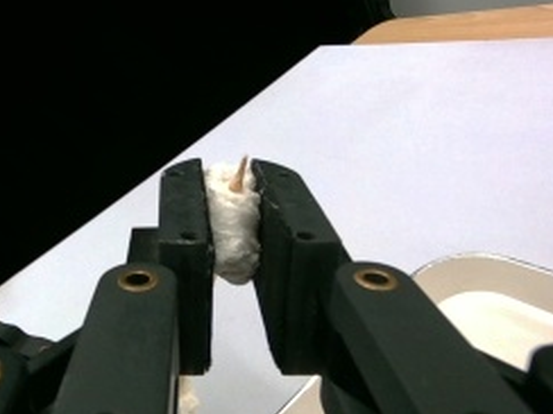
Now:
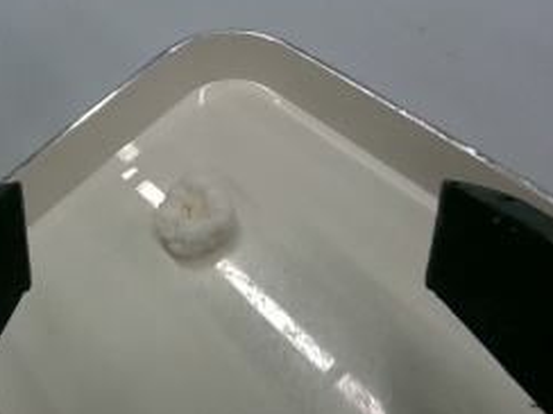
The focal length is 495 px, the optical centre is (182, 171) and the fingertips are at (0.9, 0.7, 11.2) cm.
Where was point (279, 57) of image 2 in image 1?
[509, 271]
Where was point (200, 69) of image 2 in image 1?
[445, 284]
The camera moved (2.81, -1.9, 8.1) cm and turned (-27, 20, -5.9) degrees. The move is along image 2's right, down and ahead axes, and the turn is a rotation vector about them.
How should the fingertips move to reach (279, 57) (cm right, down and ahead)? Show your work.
Same point in image 1: (509, 271)
Lens distortion: small, but there's too little parallax to triangulate reliably
Depth ≈ 16.2 cm
Right of the camera = (x - centre x) × depth / focal length = (279 - 182) × 16.2 / 495 = 3.2 cm
Down from the camera = (y - centre y) × depth / focal length = (57 - 171) × 16.2 / 495 = -3.7 cm
From the fingertips = (right, down, depth) - fingertips = (3.2, -3.7, 16.2) - (0.9, 0.7, 11.2) = (2.3, -4.4, 5.0) cm
Would the fingertips close on that exact spot? no
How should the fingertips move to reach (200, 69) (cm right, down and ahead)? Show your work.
Same point in image 1: (445, 284)
Lens distortion: small
Without the rotation = (445, 284) rotated by (27, -20, 5.9) degrees = (249, 60)
Shift in x = 249 - 200 = 49 px
Pixels from centre = 249 - 182 = 67 px
Depth = (focal length × move right - pixels from centre × move ahead) / shift = (495 × 2.81 - 67 × 8.1) / 49 = (1390.95 - 542.7) / 49 = 848.25 / 49 = 17.3 cm
Right of the camera = (x - centre x) × depth / focal length = (200 - 182) × 17.3 / 495 = 0.6 cm
Down from the camera = (y - centre y) × depth / focal length = (69 - 171) × 17.3 / 495 = -3.6 cm
From the fingertips = (right, down, depth) - fingertips = (0.6, -3.6, 17.3) - (0.9, 0.7, 11.2) = (-0.3, -4.3, 6.1) cm
Would the fingertips close on that exact spot? no
